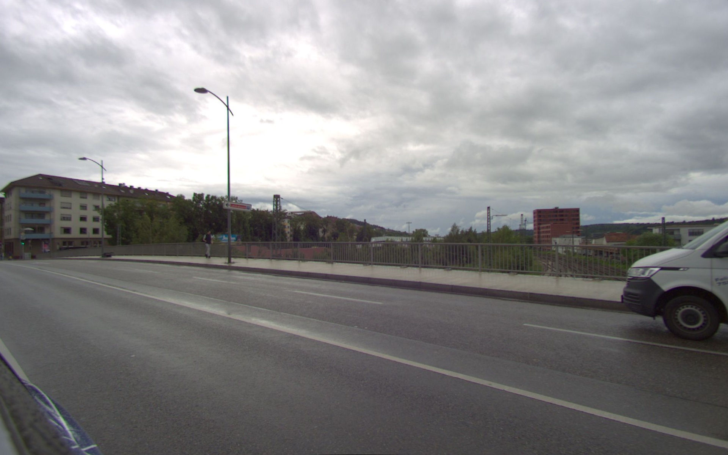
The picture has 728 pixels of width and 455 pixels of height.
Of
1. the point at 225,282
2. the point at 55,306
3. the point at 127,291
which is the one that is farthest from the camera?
the point at 225,282

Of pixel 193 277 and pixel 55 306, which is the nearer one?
pixel 55 306

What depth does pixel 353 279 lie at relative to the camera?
1289cm

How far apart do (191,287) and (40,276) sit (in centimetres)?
910

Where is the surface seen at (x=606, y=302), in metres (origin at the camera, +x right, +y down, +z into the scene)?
(5.30, 1.57, 8.07)

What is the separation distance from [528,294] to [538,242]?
3.37m

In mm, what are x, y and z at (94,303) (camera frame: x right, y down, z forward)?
(-5791, 1651, 8306)

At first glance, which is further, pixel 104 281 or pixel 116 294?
pixel 104 281

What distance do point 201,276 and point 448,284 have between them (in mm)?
9593

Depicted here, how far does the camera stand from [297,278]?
14893 millimetres

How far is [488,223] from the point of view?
195ft

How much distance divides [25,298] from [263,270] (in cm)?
825

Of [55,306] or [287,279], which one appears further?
[287,279]

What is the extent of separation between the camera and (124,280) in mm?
13075

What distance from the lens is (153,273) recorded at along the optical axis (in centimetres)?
1603

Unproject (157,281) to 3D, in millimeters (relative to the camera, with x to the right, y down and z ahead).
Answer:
(-6719, 1797, 12660)

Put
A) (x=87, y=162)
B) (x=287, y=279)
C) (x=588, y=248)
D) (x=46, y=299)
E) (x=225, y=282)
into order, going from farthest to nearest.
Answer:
(x=87, y=162)
(x=287, y=279)
(x=225, y=282)
(x=588, y=248)
(x=46, y=299)

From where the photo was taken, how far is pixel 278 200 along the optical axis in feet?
108

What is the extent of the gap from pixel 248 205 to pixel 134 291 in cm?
1054

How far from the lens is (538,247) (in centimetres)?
1182

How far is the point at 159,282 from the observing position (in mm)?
12456

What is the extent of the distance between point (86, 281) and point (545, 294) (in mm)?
14271

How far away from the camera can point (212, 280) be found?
43.3 feet
